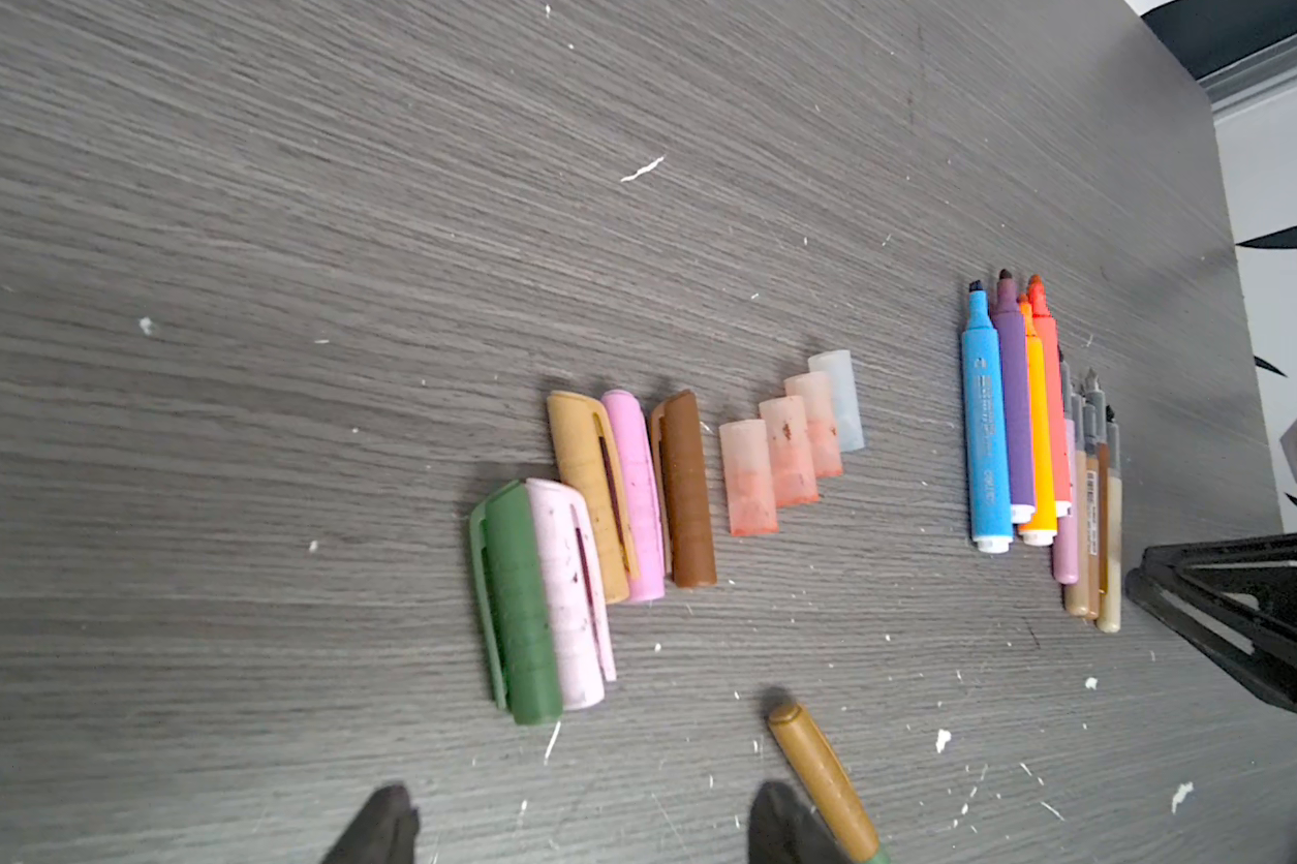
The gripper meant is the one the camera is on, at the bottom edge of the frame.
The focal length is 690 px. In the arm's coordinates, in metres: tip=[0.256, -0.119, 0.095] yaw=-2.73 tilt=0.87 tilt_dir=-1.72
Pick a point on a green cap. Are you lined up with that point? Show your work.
Green cap: pixel (506, 574)
Going straight down, the gripper lands at: (374, 739)
Offset right in the image ≈ 0.030 m
Offset up in the image ≈ 0.036 m
Image right, in the arm's axes = (cos(yaw), sin(yaw)) = (cos(-2.73), sin(-2.73)) = (-0.916, -0.400)
Image up, in the arm's axes = (-sin(yaw), cos(yaw)) = (0.400, -0.916)
Move = offset right · image right + offset up · image up = 0.030 · (-0.916, -0.400) + 0.036 · (0.400, -0.916) = (-0.013, -0.045) m
New position = tip + move = (0.256, -0.119) + (-0.013, -0.045) = (0.243, -0.164) m
Length of the move = √((-0.013)² + (-0.045)²) = 0.047 m
Lined up (within 0.02 m)? 0.047 ≥ 0.02, so no
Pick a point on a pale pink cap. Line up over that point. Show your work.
Pale pink cap: pixel (568, 556)
Going straight down, the gripper lands at: (374, 739)
Offset right in the image ≈ 0.046 m
Offset up in the image ≈ 0.041 m
Image right, in the arm's axes = (cos(yaw), sin(yaw)) = (cos(-2.73), sin(-2.73)) = (-0.916, -0.400)
Image up, in the arm's axes = (-sin(yaw), cos(yaw)) = (0.400, -0.916)
Move = offset right · image right + offset up · image up = 0.046 · (-0.916, -0.400) + 0.041 · (0.400, -0.916) = (-0.026, -0.056) m
New position = tip + move = (0.256, -0.119) + (-0.026, -0.056) = (0.230, -0.175) m
Length of the move = √((-0.026)² + (-0.056)²) = 0.062 m
Lined up to begin with (within 0.02 m)? 0.062 ≥ 0.02, so no
